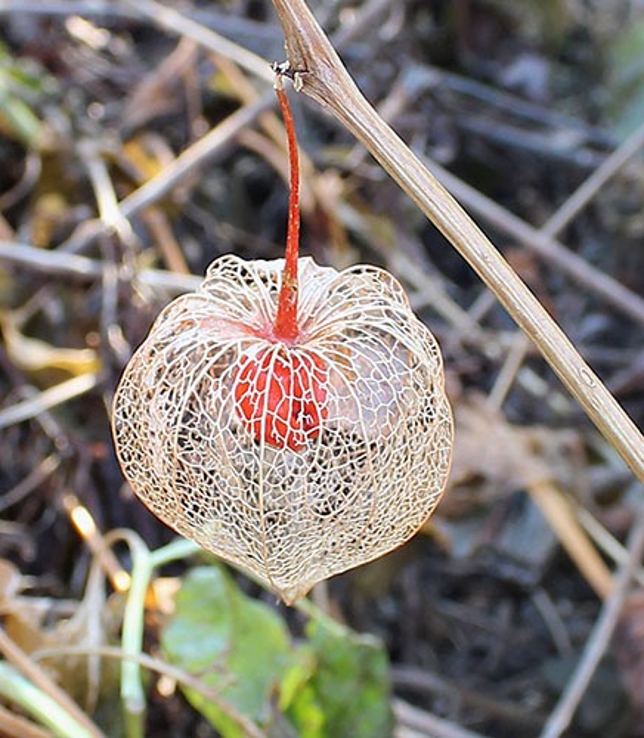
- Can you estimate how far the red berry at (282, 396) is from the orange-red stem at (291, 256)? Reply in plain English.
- Going straight from the orange-red stem at (291, 256) to the red berry at (282, 396) covers 1.9 centimeters.
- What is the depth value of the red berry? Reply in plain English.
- The depth of the red berry is 23.6 centimeters.
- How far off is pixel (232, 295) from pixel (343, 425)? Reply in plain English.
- distance from pixel (343, 425) to pixel (232, 295) is roughly 2.6 centimeters
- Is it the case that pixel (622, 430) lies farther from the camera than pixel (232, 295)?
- No.
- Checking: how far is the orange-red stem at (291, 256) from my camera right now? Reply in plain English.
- The camera sees the orange-red stem at (291, 256) at a depth of 23.2 centimeters.
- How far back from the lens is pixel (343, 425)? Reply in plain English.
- The camera sees pixel (343, 425) at a depth of 24.2 centimeters.
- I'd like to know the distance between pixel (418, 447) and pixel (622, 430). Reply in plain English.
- As the crow flies, pixel (418, 447) to pixel (622, 430) is 3.3 centimeters.
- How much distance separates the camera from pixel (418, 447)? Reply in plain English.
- In this image, the depth of pixel (418, 447) is roughly 23.7 centimeters.
